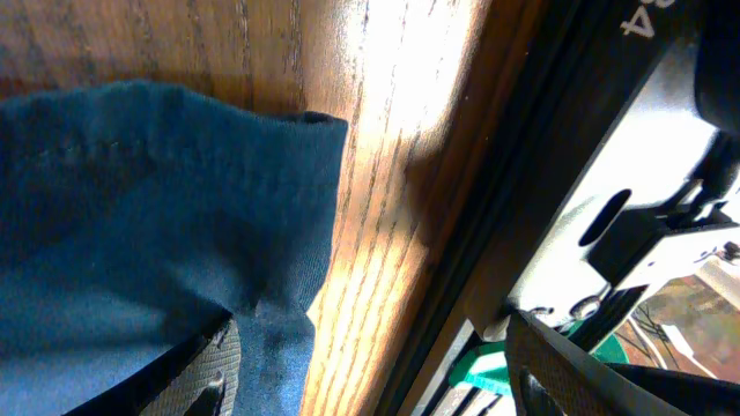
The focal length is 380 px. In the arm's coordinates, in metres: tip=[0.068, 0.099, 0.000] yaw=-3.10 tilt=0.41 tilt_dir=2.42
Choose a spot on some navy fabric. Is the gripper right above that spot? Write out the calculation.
Navy fabric: at (168, 201)
Going straight down, the gripper lands at: (345, 281)
Gap right in the image ≈ -0.034 m
Gap up in the image ≈ 0.041 m
Image right, in the arm's axes = (cos(yaw), sin(yaw)) = (cos(-3.10), sin(-3.10)) = (-0.999, -0.042)
Image up, in the arm's axes = (-sin(yaw), cos(yaw)) = (0.042, -0.999)
Move = gap right * image right + gap up * image up = -0.034 * (-0.999, -0.042) + 0.041 * (0.042, -0.999) = (0.036, -0.040) m
Target = tip + move = (0.068, 0.099) + (0.036, -0.040) = (0.104, 0.059) m
Distance to move = sqrt(0.036^2 + (-0.040)^2) = 0.054 m
Lined up (within 0.02 m)? 0.054 >= 0.02, so no
